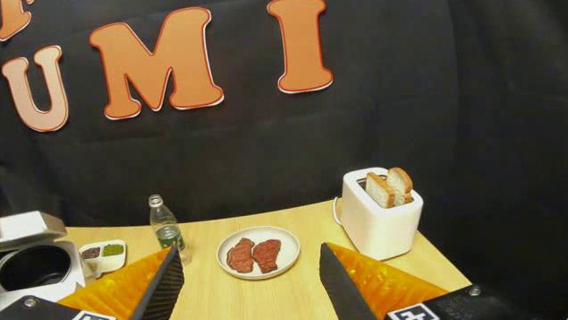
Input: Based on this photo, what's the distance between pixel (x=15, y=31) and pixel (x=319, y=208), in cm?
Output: Best guess: 119.3 cm.
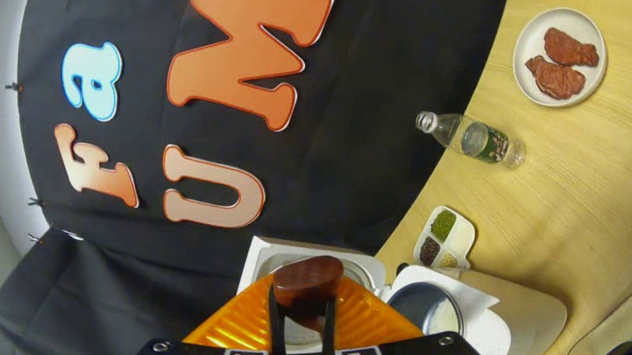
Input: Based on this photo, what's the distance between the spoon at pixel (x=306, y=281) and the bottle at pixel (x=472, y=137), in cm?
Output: Best guess: 39.0 cm.
